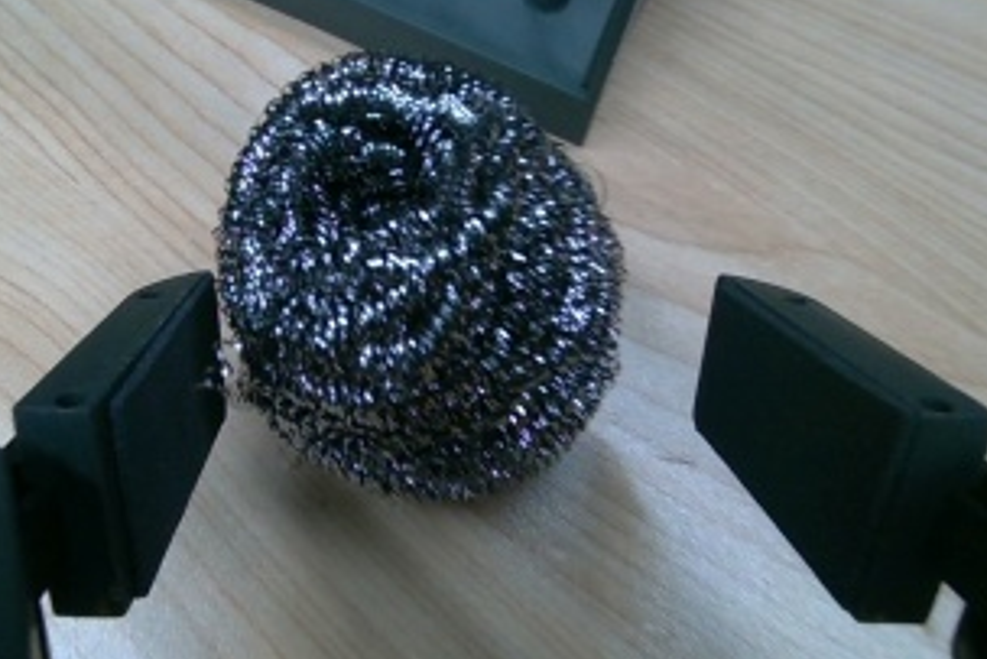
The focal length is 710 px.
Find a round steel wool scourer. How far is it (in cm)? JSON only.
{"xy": [420, 254], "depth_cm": 7.7}
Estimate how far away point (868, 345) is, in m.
0.075
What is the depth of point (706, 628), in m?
0.110
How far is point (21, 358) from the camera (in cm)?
13.1
